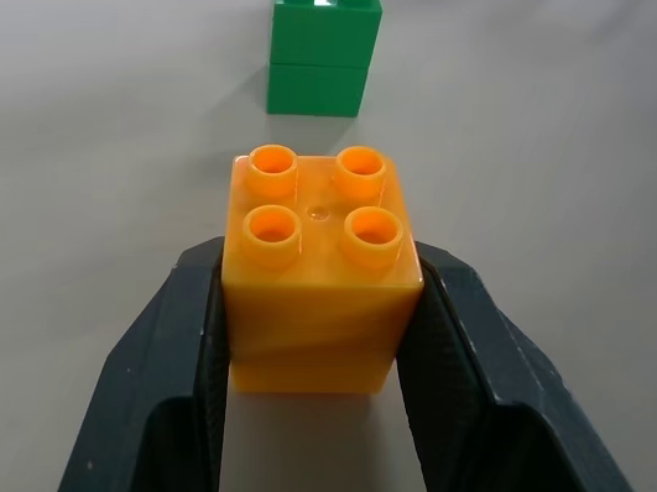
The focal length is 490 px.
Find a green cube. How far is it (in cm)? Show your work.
Location: (324, 35)
Endpoints: (275, 6), (381, 12)
Apparent size = sqrt((381 - 275)^2 + (12 - 6)^2) = 106 px
True size ≈ 3.1 cm
Distance = focal length * true size / apparent size = 490 * 3.1 / 106 = 14.3 cm
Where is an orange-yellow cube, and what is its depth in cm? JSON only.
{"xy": [321, 272], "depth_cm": 7.5}
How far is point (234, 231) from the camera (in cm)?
8.1
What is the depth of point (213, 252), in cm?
8.3
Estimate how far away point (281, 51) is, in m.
0.15
